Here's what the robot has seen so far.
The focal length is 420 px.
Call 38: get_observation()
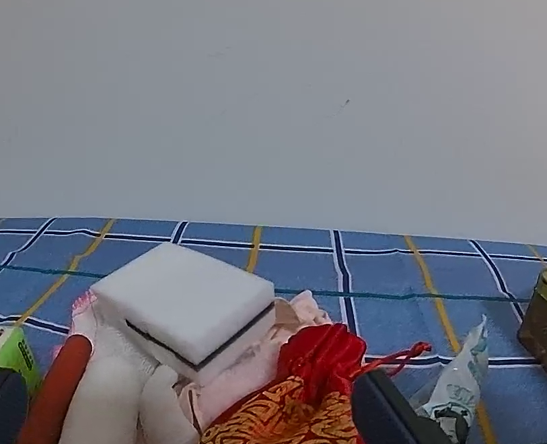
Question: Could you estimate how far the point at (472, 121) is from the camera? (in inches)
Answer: 15in, roughly.

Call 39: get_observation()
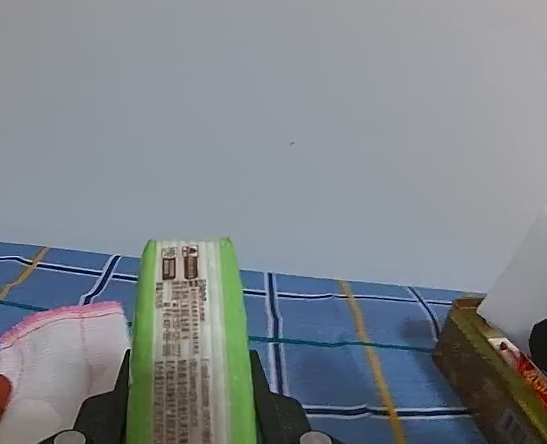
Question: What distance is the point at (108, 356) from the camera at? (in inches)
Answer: 8in, roughly.

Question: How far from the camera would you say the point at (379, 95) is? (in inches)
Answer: That's 15in.

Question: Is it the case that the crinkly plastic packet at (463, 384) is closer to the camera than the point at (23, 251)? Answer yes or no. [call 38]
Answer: Yes.

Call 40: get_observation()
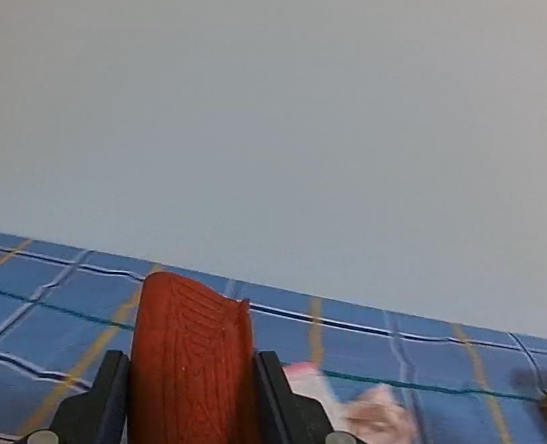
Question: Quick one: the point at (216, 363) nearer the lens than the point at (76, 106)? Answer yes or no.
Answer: Yes.

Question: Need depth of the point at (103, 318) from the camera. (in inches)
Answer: Maybe 12in.

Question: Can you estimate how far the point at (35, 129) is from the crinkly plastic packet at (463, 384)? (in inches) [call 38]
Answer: It comes to 18in.

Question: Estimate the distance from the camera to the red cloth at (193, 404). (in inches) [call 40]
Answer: Depth: 4in.

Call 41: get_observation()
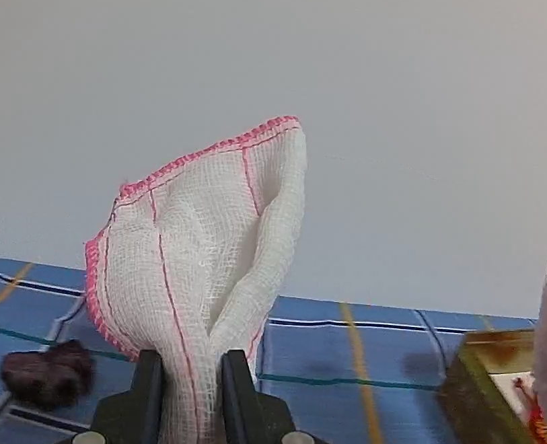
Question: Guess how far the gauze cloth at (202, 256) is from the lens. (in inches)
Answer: I'd say 5in.

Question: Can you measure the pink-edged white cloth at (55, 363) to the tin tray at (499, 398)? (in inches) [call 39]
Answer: roughly 11in

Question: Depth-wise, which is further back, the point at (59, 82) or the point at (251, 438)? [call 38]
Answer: The point at (59, 82) sits farther back.

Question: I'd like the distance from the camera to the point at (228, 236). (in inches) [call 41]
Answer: It's roughly 6in from the lens.

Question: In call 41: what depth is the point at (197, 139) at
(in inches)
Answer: The camera is 14in from the point at (197, 139).

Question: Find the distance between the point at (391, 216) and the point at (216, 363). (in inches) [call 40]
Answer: roughly 13in

